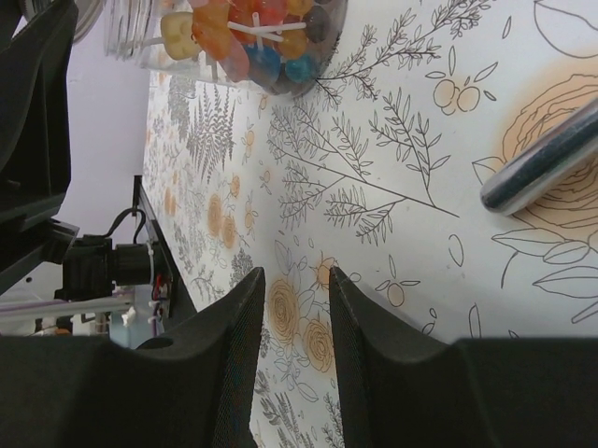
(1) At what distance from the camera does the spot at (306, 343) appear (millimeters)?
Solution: 202 millimeters
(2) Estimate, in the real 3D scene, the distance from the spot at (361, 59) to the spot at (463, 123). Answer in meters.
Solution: 0.067 meters
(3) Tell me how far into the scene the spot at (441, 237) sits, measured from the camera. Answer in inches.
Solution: 5.0 inches
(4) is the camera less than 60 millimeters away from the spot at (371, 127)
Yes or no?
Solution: No
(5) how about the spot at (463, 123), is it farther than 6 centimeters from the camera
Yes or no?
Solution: Yes
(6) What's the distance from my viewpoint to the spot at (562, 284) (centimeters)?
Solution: 9.5 centimeters
